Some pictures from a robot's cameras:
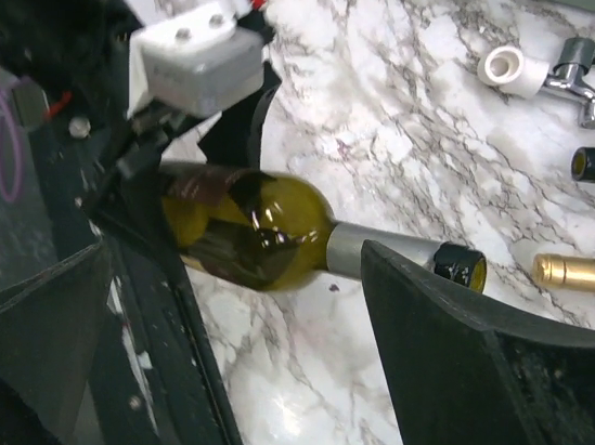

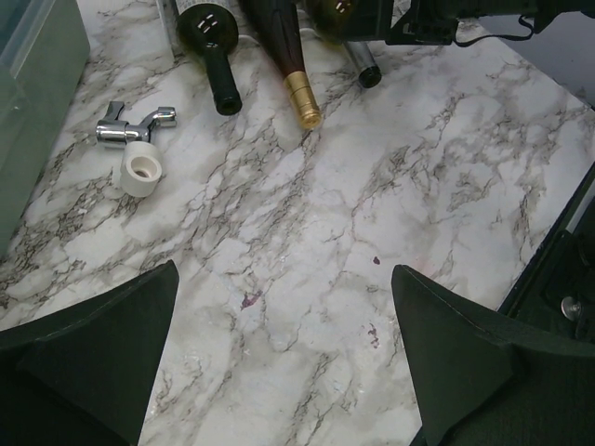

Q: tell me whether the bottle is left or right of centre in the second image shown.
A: left
